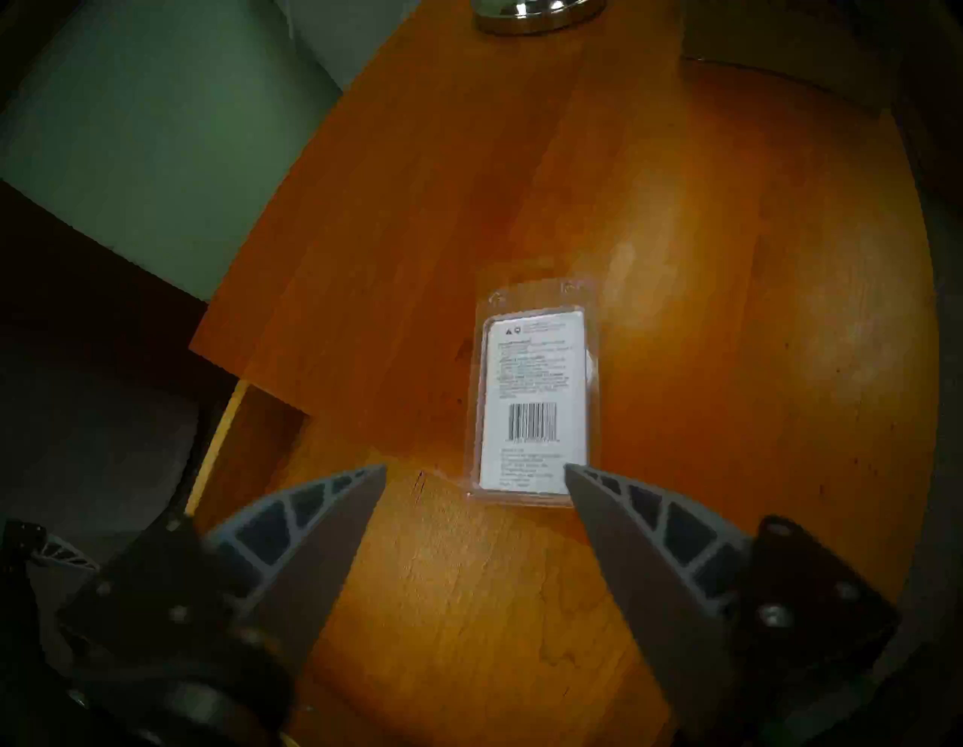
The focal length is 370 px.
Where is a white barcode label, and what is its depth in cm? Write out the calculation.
Position in the image: (533, 426)
Edges: (532, 492), (538, 314)
Apparent size = sqrt((538 - 532)^2 + (492 - 314)^2) = 178 px
True size: about 9.8 cm
Distance from the camera = focal length * true size / apparent size = 370 * 9.8 / 178 = 20.4 cm
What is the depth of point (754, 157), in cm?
21.8
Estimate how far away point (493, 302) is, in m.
0.223
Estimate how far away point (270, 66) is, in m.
0.607
